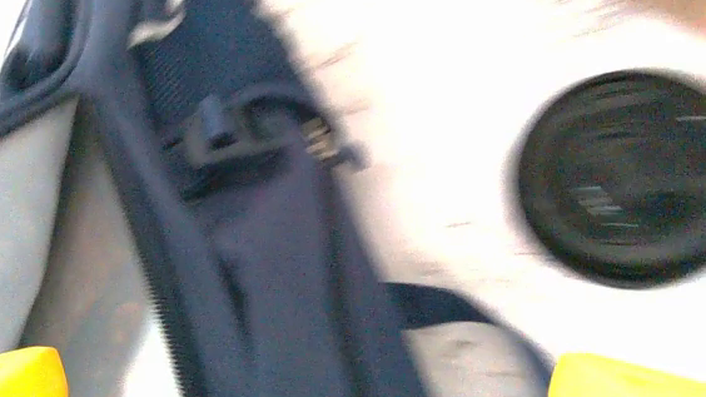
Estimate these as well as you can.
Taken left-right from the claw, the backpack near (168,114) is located 2.7 inches left.
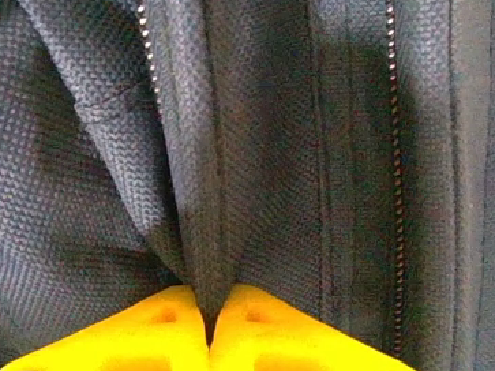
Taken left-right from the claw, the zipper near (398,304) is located 1.5 inches right.
